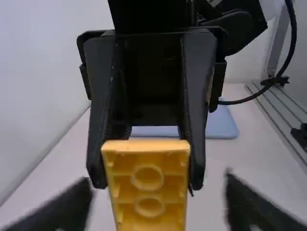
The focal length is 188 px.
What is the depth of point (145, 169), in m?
0.069
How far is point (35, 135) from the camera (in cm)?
51.8
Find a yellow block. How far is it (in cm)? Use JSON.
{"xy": [146, 189], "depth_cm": 7.0}
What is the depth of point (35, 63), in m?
0.514
